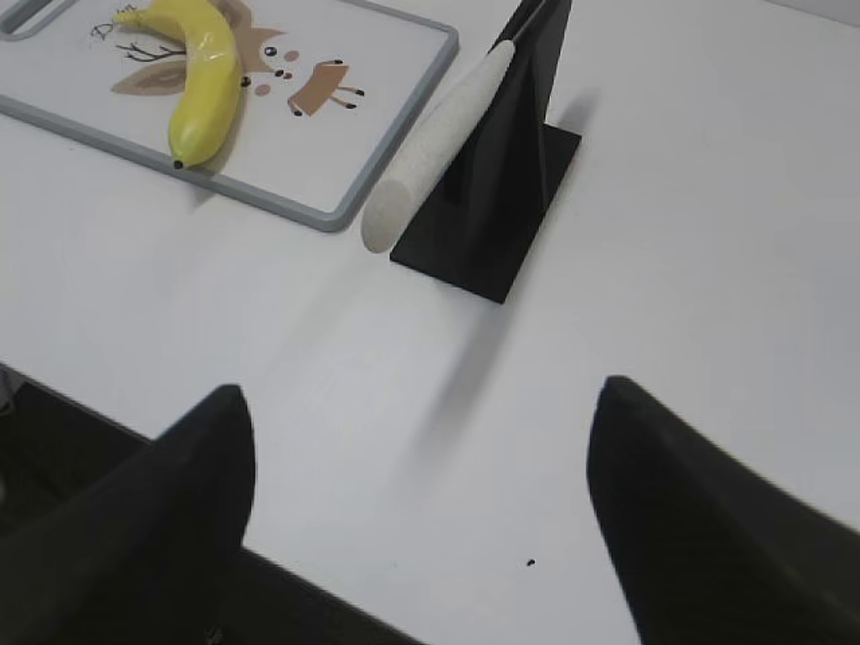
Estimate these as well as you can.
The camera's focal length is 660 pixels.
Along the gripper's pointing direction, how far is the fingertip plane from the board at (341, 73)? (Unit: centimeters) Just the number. 42.5
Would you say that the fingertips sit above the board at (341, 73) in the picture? no
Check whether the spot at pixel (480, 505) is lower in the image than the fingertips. yes
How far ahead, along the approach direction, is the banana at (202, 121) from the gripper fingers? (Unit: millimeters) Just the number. 342
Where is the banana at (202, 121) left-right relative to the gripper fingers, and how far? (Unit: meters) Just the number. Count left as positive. 0.138
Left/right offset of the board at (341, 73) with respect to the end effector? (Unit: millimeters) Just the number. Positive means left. 55
